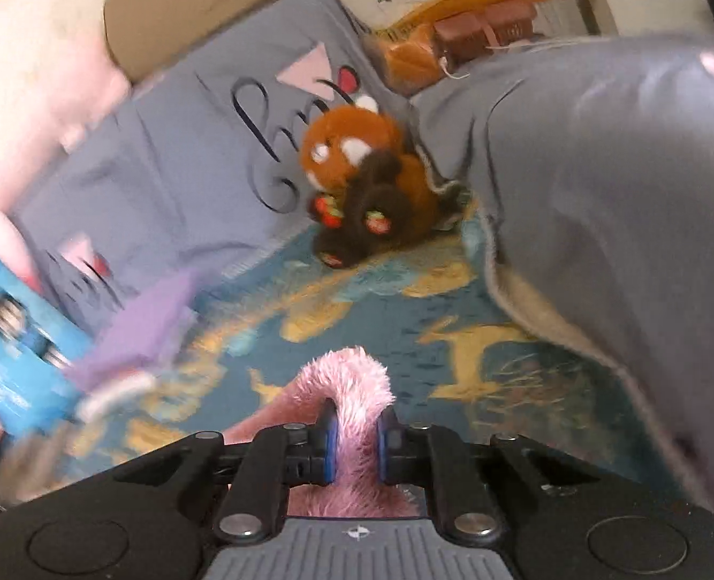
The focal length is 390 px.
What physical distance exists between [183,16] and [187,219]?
404mm

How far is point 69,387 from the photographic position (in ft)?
2.056

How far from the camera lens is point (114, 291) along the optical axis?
0.697 meters

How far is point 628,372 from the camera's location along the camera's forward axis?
0.185 metres

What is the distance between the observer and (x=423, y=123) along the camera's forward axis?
0.449m

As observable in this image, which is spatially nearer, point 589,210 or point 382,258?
point 589,210

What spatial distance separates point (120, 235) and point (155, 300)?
21.0cm

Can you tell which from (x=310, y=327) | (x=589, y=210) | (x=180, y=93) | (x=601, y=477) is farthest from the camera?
(x=180, y=93)

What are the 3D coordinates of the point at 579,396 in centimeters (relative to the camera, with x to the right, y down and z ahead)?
(14.1, 6.6, 21.5)

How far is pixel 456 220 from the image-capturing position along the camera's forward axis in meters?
0.477

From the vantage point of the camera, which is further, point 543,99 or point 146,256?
point 146,256

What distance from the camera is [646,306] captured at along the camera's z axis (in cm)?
15.3

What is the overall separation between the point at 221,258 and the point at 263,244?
0.082 metres

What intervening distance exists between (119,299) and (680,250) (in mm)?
843

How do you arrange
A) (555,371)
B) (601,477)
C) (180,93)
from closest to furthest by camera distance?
1. (601,477)
2. (555,371)
3. (180,93)

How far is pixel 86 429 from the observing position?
0.483 m

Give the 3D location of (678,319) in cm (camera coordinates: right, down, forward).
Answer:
(14.1, 1.0, 13.1)

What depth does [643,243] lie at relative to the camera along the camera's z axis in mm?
149

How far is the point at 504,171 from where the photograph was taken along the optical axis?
298 millimetres

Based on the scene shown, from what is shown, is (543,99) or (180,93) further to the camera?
(180,93)

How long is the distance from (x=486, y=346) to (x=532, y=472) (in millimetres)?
231

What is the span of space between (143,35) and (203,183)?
0.358 meters

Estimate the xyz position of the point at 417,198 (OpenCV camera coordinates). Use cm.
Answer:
(7.3, -11.2, 46.8)
